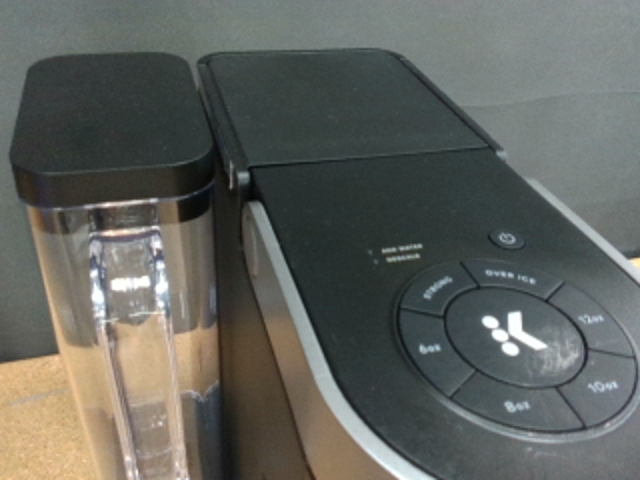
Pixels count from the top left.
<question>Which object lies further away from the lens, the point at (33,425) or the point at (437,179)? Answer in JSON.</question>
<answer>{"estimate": "point at (33,425)"}</answer>
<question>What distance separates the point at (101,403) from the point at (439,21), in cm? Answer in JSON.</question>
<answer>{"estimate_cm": 41.7}</answer>
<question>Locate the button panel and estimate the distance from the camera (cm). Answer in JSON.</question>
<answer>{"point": [505, 331], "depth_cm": 17.4}</answer>
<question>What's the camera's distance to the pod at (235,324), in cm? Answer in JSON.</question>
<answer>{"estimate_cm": null}</answer>
